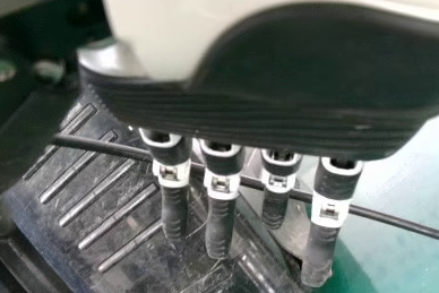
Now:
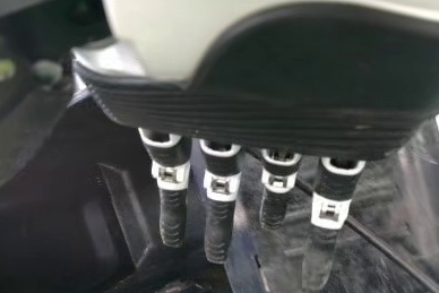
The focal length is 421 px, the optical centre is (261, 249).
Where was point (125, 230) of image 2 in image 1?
[29, 292]
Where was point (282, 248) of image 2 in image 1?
[94, 265]
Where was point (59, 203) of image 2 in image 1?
out of view
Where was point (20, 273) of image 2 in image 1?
out of view
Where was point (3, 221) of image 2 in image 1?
out of view
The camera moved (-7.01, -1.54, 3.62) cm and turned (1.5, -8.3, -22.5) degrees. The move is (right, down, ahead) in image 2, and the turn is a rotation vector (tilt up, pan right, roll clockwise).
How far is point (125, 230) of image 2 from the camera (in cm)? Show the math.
Same point in image 1: (29, 292)
Lens distortion: too large to triangulate
Estimated depth: about 61.2 cm
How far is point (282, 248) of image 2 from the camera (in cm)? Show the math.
Same point in image 1: (94, 265)
Lens distortion: too large to triangulate
Estimated depth: about 20.8 cm
